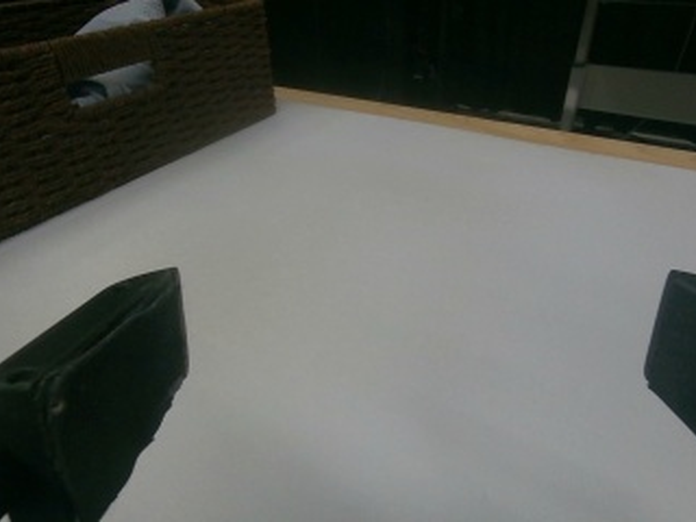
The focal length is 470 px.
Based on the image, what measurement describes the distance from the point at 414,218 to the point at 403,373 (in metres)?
0.147

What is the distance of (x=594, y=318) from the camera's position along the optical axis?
0.841 feet

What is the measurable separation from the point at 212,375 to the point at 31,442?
19.1 centimetres

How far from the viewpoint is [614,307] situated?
0.262 meters

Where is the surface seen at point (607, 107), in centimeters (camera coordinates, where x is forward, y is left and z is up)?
(156.4, -88.4, 52.1)

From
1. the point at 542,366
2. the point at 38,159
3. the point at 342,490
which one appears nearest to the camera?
the point at 342,490

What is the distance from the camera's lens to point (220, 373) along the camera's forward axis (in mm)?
243

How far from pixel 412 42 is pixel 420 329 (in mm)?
1644

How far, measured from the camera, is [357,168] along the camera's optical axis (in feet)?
1.393

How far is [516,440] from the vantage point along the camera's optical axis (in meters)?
0.202

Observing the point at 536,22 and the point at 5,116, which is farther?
the point at 536,22

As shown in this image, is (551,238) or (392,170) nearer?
(551,238)

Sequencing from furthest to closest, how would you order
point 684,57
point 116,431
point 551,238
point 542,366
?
1. point 684,57
2. point 551,238
3. point 542,366
4. point 116,431

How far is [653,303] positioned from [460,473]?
0.528 ft

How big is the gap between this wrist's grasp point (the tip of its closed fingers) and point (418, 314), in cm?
16.0

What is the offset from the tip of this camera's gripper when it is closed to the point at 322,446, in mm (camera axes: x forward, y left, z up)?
(94, 24, -73)

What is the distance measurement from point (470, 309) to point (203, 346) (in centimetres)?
15.0

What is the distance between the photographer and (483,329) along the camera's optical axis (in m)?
0.256

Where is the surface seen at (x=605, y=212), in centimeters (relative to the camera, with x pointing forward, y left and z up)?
(34.4, -19.3, 3.7)

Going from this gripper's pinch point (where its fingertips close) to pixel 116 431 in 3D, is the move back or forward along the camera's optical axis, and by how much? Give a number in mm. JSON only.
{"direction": "back", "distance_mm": 44}

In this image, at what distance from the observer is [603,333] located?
24.7 centimetres

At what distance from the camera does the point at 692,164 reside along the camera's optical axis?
1.432ft

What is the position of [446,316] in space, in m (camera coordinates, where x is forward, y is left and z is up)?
(0.266, -0.056, -0.031)

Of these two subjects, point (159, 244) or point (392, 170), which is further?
point (392, 170)

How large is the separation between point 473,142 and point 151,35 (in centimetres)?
30.2

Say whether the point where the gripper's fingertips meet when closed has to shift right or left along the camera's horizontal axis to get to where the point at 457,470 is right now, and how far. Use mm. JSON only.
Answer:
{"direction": "right", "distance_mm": 32}

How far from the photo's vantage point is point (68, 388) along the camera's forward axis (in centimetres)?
5.9
